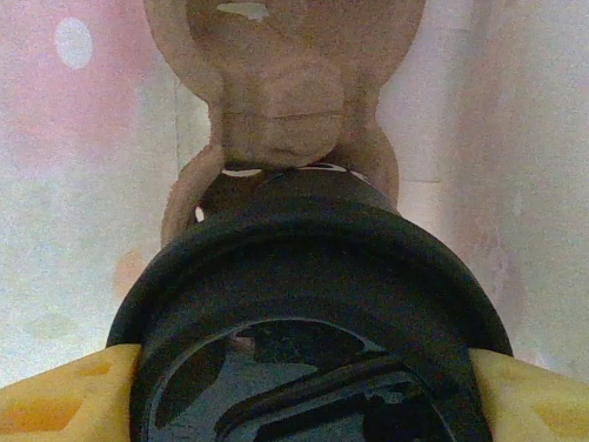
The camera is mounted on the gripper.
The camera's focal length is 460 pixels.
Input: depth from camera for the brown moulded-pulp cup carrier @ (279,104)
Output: 130mm
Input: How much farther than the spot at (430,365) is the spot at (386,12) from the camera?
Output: 81mm
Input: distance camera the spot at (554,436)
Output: 65mm
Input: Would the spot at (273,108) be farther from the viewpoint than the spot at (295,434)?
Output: Yes
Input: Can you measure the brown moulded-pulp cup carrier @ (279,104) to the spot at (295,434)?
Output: 86mm
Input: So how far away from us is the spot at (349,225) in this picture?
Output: 82mm
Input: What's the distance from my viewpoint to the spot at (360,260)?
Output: 82mm
